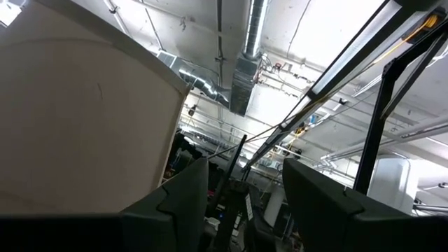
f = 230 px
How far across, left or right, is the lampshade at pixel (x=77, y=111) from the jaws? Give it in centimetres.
Probably 13.5 cm to the left.
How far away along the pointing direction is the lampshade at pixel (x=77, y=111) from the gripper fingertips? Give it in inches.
Approx. 3.3 in.
